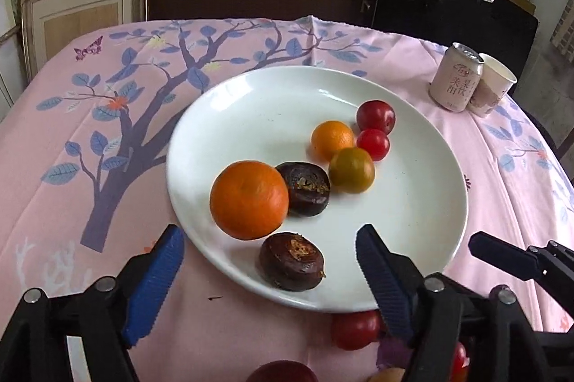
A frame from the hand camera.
What would you say the width of the little orange at (249, 194) is, in inches? Answer in a sentence.
=> The true width of the little orange at (249, 194) is 1.9 in.
The dark chestnut at (292, 263) and the white plate: which is further from the camera? Answer in a sentence.
=> Of the dark chestnut at (292, 263) and the white plate, the more distant from the viewpoint is the white plate.
Tell me the distance between the camera and the little orange at (249, 194). In inches, please. Answer in a sentence.
=> The little orange at (249, 194) is at a depth of 6.2 in.
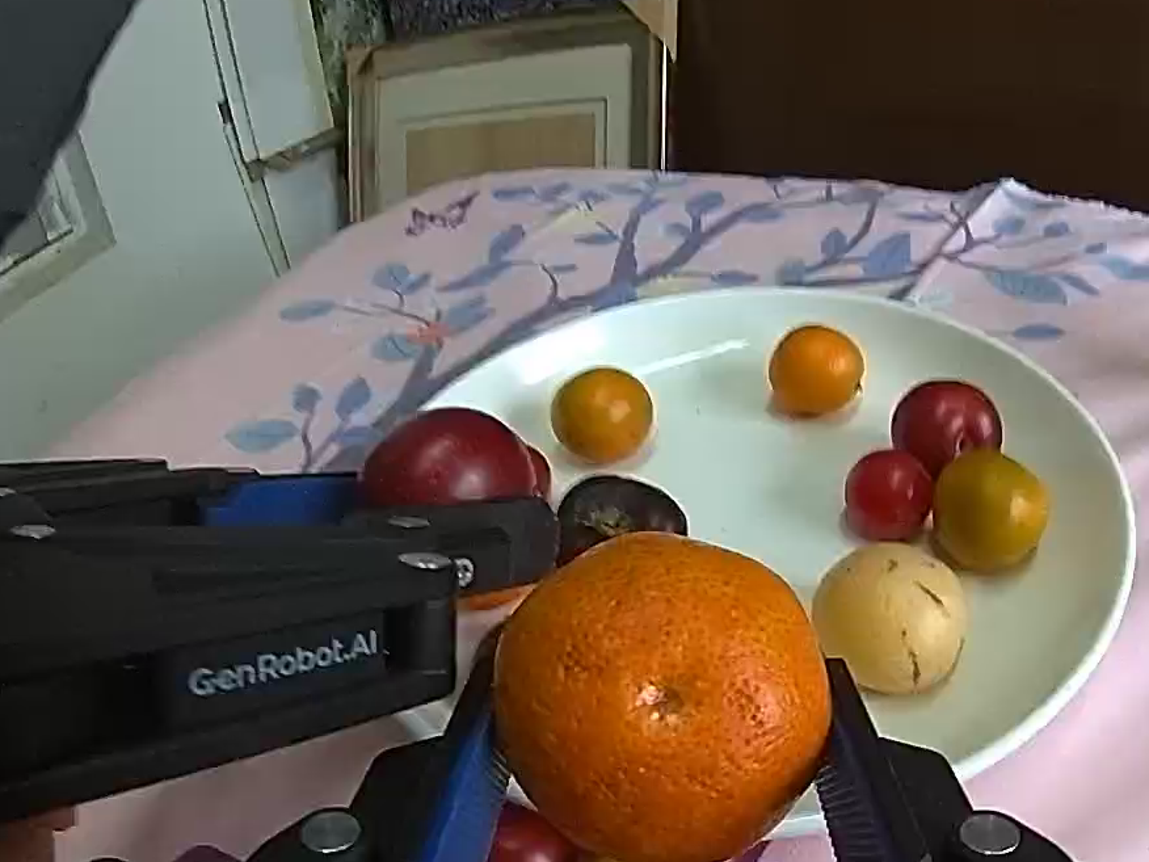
What would you say the width of the small orange at (815, 371) is, in inches? Answer in a sentence.
=> The true width of the small orange at (815, 371) is 1.5 in.
Tell me the distance between the camera and the plate. In inches, please. Answer in a sentence.
=> The plate is at a depth of 11.7 in.
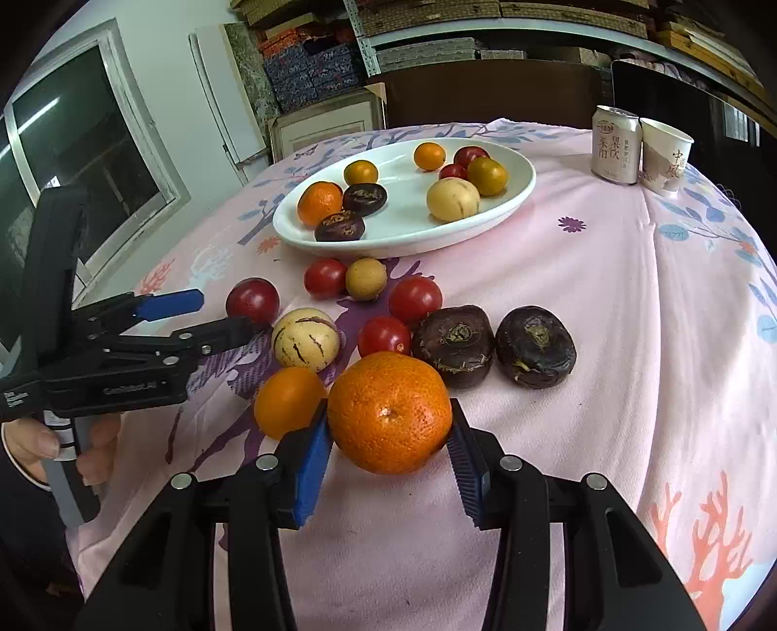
Tell me the distance between the camera and the small orange at (389, 415). In inches, please. Answer in a sentence.
=> The small orange at (389, 415) is at a depth of 3.9 in.
